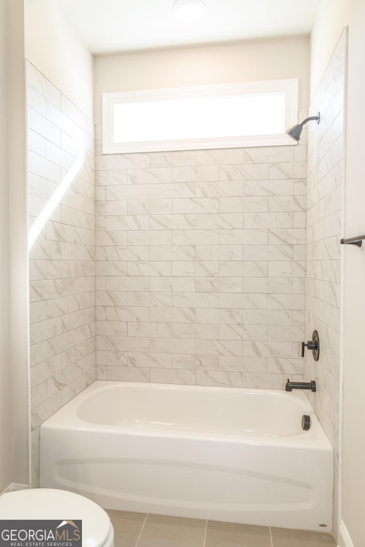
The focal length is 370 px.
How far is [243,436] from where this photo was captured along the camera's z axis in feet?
6.59

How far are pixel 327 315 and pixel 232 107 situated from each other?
5.44 ft

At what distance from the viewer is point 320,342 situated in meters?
2.18

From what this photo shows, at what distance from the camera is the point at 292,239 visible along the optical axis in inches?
106

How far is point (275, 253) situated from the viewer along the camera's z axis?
2.71 meters

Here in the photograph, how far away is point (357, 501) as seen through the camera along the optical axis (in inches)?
59.6

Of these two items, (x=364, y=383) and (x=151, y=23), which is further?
(x=151, y=23)

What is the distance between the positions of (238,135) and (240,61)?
53 cm

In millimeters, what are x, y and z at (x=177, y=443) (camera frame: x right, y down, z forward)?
(-29, 908, 1995)

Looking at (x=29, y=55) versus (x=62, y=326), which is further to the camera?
(x=62, y=326)

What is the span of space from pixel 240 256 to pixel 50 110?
1.57 meters

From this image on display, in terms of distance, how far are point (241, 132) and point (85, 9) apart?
1.27 metres

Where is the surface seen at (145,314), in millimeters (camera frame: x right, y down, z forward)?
(-282, 313, 2869)

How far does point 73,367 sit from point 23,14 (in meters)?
2.09

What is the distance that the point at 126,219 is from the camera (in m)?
2.87

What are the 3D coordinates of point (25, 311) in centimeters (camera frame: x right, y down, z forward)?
(-86, 21, 204)

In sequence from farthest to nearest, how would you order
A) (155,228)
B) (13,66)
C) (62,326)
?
(155,228) → (62,326) → (13,66)

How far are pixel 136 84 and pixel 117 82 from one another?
151mm

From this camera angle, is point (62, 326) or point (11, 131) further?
point (62, 326)

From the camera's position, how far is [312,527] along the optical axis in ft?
6.24

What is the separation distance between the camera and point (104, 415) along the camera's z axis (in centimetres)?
269

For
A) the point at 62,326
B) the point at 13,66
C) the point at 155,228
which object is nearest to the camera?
the point at 13,66

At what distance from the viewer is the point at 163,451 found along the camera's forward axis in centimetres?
201
